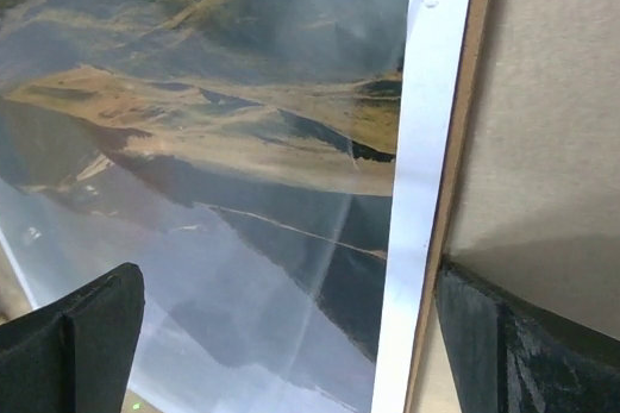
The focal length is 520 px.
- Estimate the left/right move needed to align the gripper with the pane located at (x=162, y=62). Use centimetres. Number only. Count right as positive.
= -4.2
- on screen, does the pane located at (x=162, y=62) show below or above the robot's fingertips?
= Above.
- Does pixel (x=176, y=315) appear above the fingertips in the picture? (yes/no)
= No.
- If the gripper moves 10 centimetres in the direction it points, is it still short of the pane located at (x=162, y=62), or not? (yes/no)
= No.
